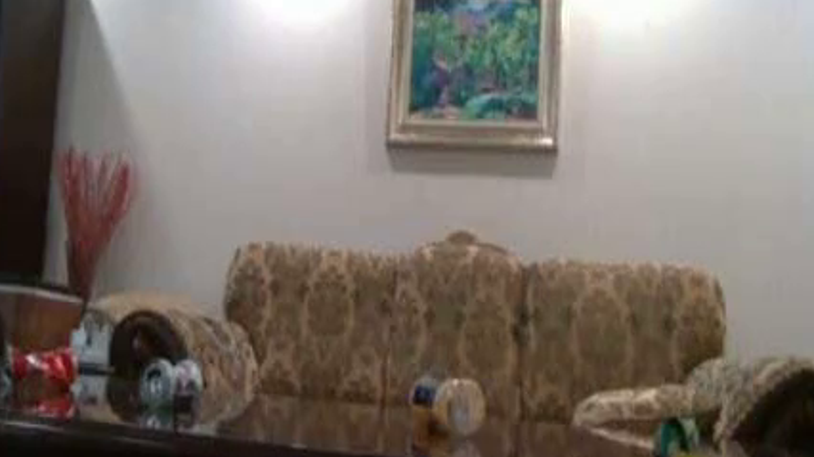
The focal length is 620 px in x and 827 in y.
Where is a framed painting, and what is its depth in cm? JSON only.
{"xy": [474, 60], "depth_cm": 282.3}
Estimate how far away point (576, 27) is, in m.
2.751
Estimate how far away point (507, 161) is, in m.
2.757
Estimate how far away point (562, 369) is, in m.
2.295
